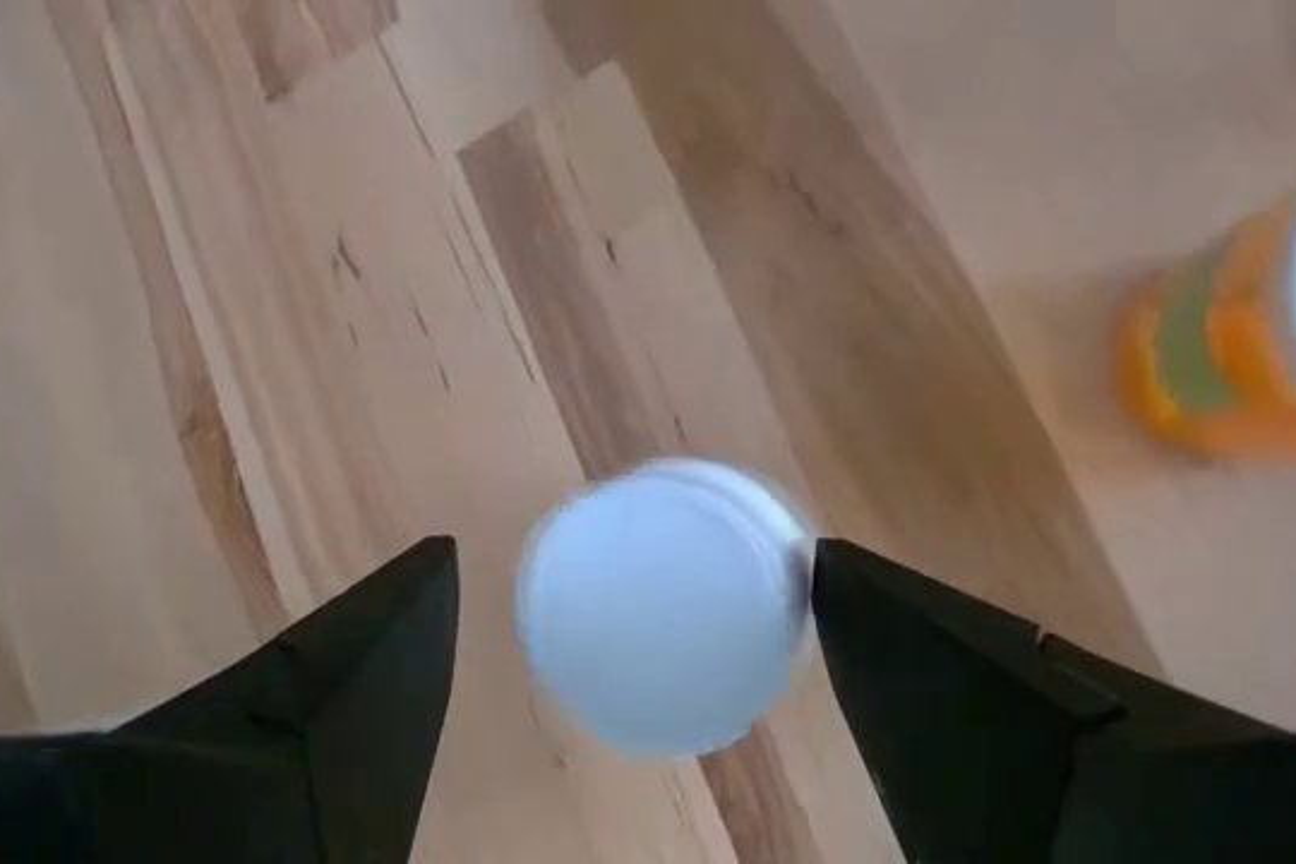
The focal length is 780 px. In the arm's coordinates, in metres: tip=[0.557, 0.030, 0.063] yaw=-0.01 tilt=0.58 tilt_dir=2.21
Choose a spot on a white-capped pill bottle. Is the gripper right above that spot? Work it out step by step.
White-capped pill bottle: at (663, 603)
Going straight down, the gripper lands at: (645, 568)
Gap right in the picture ≈ 0.007 m
Gap up in the picture ≈ -0.003 m
Picture right, in the arm's axes = (cos(yaw), sin(yaw)) = (cos(-0.01), sin(-0.01)) = (1.000, -0.010)
Picture up, in the arm's axes = (-sin(yaw), cos(yaw)) = (0.010, 1.000)
Move = gap right * picture right + gap up * picture up = 0.007 * (1.000, -0.010) + (-0.003) * (0.010, 1.000) = (0.007, -0.003) m
Goal = tip + move = (0.557, 0.030) + (0.007, -0.003) = (0.564, 0.027) m
Distance to move = sqrt(0.007^2 + (-0.003)^2) = 0.008 m
Lined up (within 0.02 m)? 0.008 < 0.02, so yes
